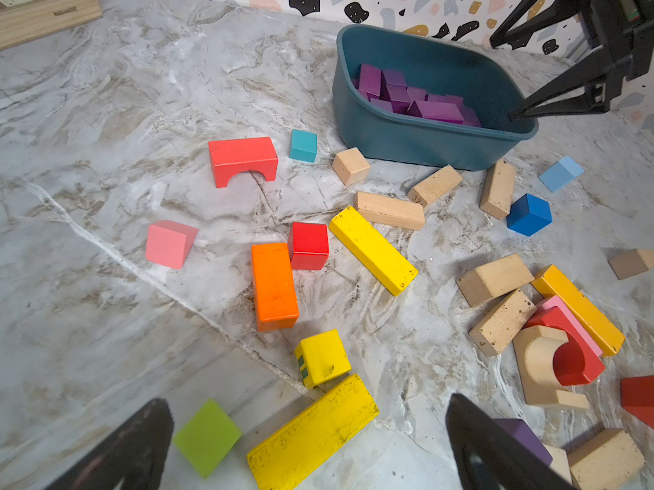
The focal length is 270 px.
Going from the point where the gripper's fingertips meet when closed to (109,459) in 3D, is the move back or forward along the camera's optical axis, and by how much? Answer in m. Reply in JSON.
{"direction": "back", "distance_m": 0.032}

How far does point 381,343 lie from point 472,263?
0.463ft

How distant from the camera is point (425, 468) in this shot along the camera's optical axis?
0.643 ft

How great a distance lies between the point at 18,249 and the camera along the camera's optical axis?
0.183 metres

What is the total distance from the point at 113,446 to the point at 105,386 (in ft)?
0.442

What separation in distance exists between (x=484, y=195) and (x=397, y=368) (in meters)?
0.233

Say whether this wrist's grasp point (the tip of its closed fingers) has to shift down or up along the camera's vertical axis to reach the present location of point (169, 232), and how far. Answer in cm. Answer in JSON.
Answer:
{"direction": "up", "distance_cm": 6.2}

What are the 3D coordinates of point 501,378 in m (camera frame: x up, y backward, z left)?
(-0.109, -0.247, -0.151)

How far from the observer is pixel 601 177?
1.496 ft

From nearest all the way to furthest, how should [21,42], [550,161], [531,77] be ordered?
[21,42] → [550,161] → [531,77]

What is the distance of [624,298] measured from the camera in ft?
1.117

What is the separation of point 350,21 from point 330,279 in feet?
1.488

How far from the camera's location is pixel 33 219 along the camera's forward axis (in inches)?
7.66

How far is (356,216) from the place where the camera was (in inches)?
10.39

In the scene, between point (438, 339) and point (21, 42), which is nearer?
point (438, 339)

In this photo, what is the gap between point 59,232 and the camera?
0.196 meters

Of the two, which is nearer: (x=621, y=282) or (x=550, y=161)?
(x=621, y=282)

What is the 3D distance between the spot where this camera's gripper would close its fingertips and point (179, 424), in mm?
125

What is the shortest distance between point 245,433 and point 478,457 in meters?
0.147

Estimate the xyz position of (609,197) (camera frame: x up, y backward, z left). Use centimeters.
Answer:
(6.6, -43.7, -41.6)

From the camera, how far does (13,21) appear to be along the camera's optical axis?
0.266m

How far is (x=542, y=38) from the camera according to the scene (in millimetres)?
642

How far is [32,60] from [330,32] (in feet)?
1.229

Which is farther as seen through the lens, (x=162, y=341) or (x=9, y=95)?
(x=9, y=95)

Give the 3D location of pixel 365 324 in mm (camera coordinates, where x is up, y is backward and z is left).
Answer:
(-63, -233, -32)

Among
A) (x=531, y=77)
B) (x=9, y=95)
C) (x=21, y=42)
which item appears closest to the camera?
(x=9, y=95)

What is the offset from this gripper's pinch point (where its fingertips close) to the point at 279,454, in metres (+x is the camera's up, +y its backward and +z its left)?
(-0.066, -0.070, 0.023)
